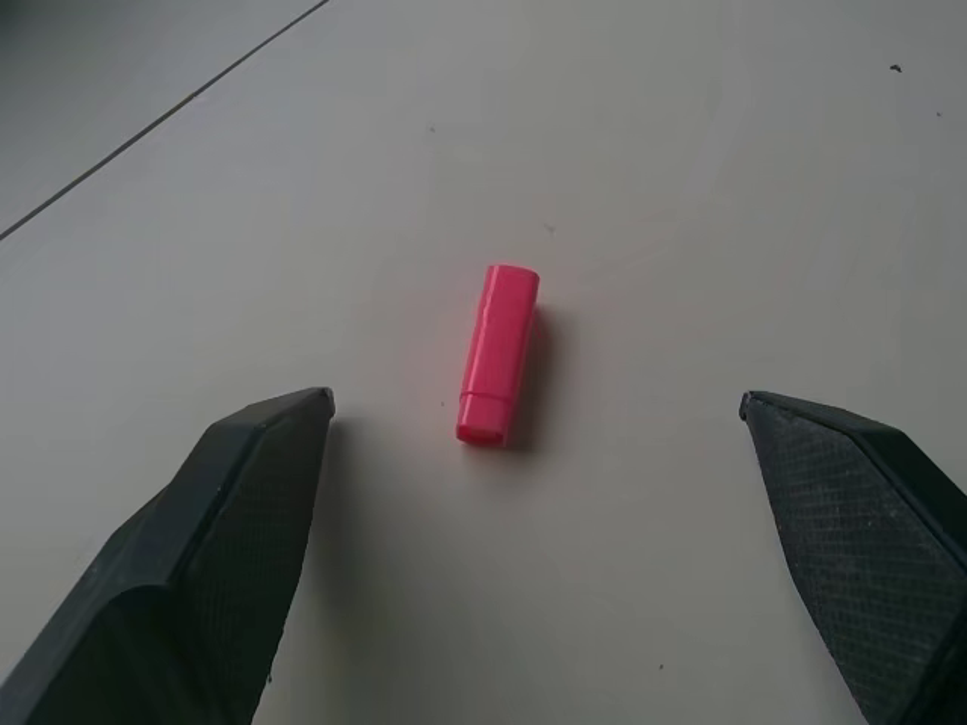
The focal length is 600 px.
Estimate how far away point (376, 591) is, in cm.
9.1
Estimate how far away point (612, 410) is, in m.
0.107
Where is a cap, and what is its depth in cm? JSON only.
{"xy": [496, 354], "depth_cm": 10.0}
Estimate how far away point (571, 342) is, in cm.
11.2
